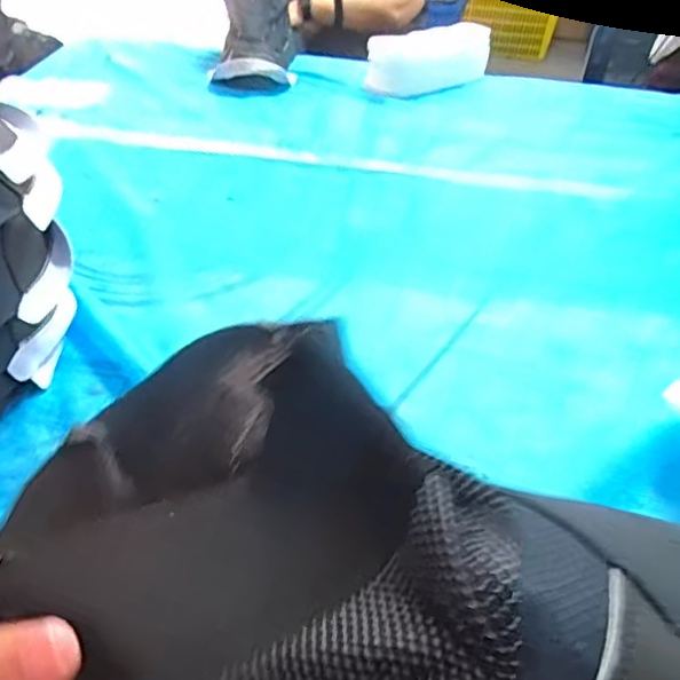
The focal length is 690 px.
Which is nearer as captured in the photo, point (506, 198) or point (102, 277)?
point (102, 277)

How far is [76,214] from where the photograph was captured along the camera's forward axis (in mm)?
860

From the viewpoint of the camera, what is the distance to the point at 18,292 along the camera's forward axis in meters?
0.572

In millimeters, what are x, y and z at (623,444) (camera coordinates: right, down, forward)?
(251, 93, 610)

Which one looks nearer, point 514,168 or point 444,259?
point 444,259

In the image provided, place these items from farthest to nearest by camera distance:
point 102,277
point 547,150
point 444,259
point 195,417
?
point 547,150 > point 444,259 > point 102,277 > point 195,417

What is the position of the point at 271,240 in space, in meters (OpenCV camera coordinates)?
(-0.087, -0.126, 0.874)

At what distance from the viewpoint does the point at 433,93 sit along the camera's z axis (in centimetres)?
130.7

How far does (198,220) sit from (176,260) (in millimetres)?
89

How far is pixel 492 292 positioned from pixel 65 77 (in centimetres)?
98.8

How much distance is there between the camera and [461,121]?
3.901 feet

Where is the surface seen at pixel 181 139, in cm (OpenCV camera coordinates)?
(-24.9, -31.5, 108.0)

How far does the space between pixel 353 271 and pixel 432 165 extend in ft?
1.070

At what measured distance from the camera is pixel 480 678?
0.513 feet

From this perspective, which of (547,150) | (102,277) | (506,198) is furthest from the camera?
(547,150)

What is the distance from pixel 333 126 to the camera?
3.786 feet

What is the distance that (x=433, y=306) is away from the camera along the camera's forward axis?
0.780 metres

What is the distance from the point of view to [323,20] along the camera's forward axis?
176.6cm

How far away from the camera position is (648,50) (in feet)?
5.390

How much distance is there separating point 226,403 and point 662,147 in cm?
113.0

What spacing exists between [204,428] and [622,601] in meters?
0.178

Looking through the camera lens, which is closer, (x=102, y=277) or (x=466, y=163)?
(x=102, y=277)

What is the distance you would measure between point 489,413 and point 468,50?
3.046ft
